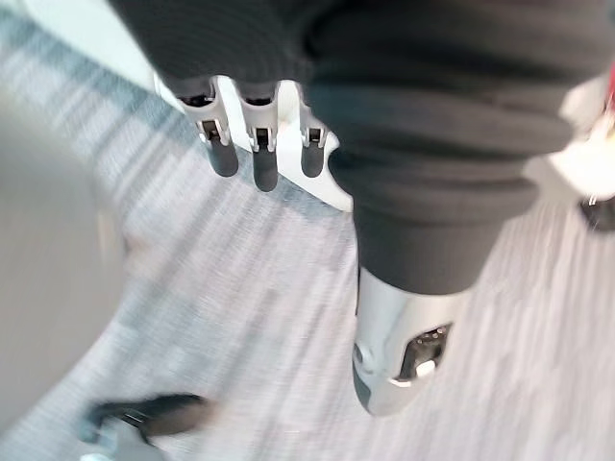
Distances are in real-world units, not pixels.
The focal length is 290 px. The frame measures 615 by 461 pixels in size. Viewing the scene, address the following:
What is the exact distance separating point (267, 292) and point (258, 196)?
20.8 centimetres

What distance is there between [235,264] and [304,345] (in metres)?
0.231

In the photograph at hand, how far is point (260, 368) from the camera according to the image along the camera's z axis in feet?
1.960

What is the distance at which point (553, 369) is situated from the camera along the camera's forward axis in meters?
1.066

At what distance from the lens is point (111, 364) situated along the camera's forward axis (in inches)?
19.12

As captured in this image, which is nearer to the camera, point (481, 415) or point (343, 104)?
point (343, 104)

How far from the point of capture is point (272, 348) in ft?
2.005

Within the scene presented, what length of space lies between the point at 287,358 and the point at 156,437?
0.848 feet

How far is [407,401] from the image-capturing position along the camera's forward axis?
9.0 cm

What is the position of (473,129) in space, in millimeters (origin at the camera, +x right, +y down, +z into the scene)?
(28, -19, 52)

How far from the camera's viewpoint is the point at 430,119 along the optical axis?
5.2cm

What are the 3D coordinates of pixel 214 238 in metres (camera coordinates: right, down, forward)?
(-0.202, -0.001, 0.589)

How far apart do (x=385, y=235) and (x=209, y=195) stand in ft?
1.923

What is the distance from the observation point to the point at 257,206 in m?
0.633

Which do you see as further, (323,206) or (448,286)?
(323,206)

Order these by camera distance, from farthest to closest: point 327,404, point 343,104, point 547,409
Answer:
point 547,409, point 327,404, point 343,104

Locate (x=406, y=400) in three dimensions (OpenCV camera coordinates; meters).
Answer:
(0.027, 0.048, 0.088)

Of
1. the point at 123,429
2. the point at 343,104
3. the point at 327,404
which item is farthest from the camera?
the point at 327,404

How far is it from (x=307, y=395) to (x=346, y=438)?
14.8 centimetres

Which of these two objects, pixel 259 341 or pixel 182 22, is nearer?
pixel 182 22

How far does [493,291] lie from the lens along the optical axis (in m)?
0.960

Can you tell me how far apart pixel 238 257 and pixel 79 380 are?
0.315 metres

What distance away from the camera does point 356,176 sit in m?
0.062
